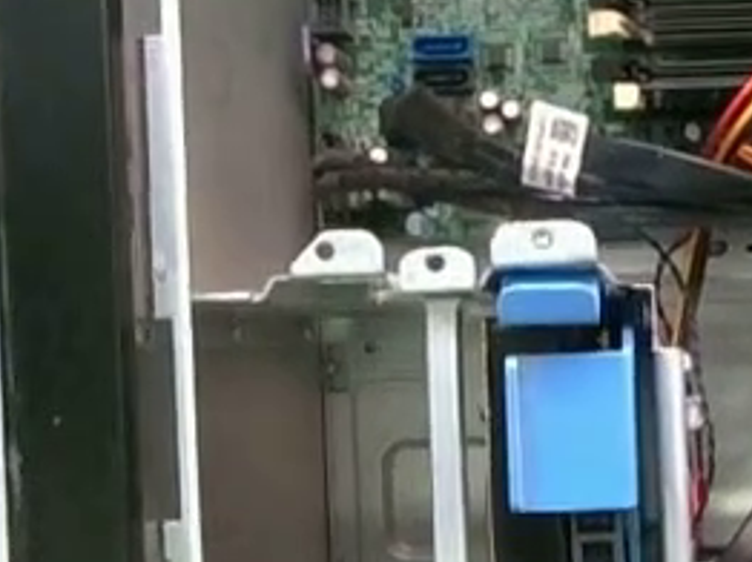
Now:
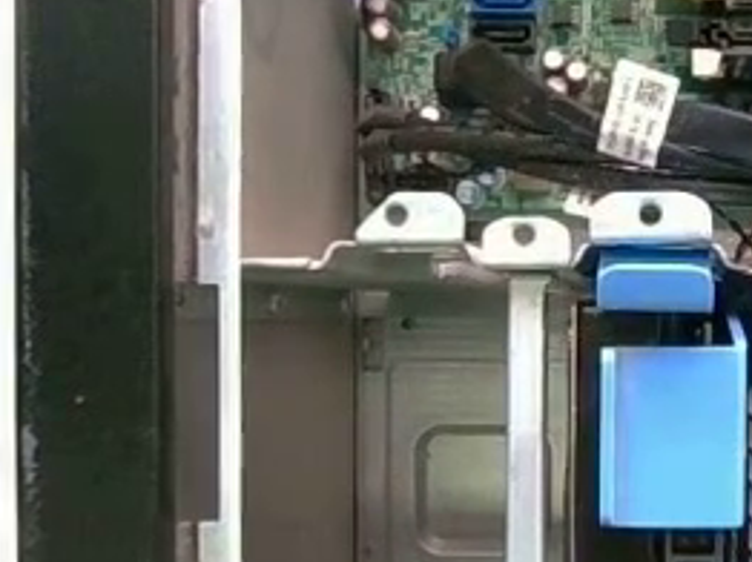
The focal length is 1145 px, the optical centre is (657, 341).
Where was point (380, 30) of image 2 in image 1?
[329, 79]
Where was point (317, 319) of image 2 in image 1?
[280, 347]
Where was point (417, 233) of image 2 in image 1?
[344, 266]
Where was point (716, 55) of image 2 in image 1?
[635, 89]
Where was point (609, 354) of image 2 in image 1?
[512, 362]
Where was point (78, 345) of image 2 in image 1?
[54, 374]
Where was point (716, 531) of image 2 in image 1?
[614, 512]
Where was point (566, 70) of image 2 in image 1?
[502, 108]
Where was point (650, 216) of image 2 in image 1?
[542, 242]
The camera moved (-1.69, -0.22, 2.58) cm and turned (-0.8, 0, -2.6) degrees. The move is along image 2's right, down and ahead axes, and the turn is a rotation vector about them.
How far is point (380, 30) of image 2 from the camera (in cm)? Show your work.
Same point in image 1: (329, 79)
Lens distortion: small
With the camera's turn undone = (329, 79) rotated by (0.8, 0, 2.6) degrees = (341, 47)
Shift in x = 341 - 380 = -39 px
Pixels from centre = 341 - 657 = -316 px
Depth = (focal length · move right - pixels from centre · move ahead) / shift = (1145 · (-1.69) - (-316) · 2.58) / (-39) = (-1935.05 - (-815.28)) / (-39) = -1119.77 / (-39) = 28.7 cm
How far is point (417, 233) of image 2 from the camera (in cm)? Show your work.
Same point in image 1: (344, 266)
Lens distortion: small
With the camera's turn undone = (344, 266) rotated by (0.8, 0, 2.6) degrees = (348, 236)
Shift in x = 348 - 417 = -69 px
Pixels from centre = 348 - 657 = -309 px
Depth = (focal length · move right - pixels from centre · move ahead) / shift = (1145 · (-1.69) - (-309) · 2.58) / (-69) = (-1935.05 - (-797.22)) / (-69) = -1137.83 / (-69) = 16.5 cm
